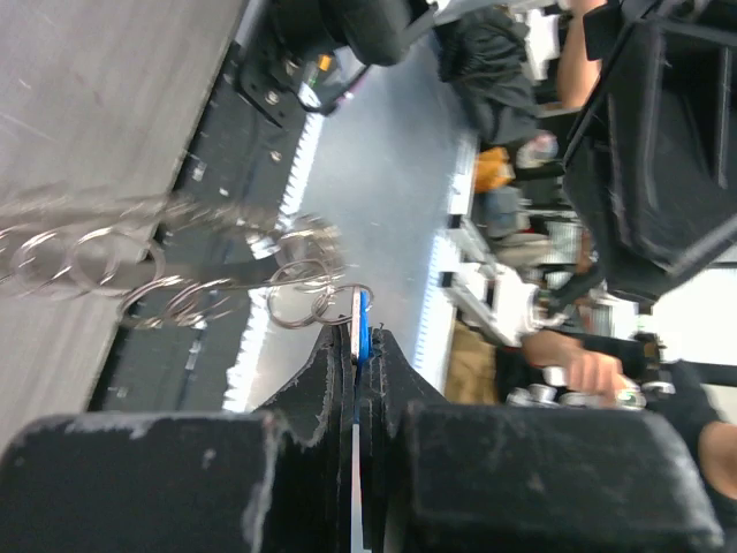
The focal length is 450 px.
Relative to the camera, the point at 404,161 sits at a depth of 68.3 cm.
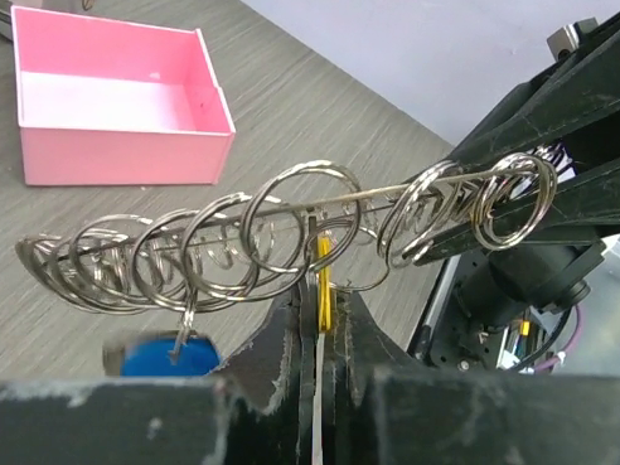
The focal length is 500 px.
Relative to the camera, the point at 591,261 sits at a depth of 40.2 cm.
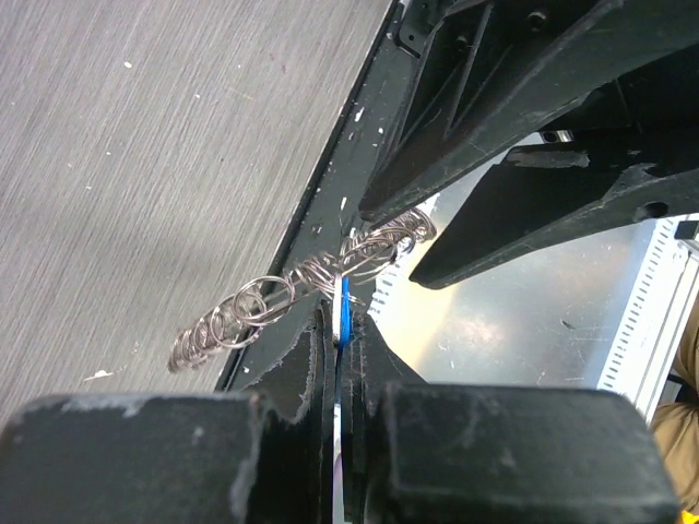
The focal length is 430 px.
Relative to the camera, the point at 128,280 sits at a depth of 38.7 cm.
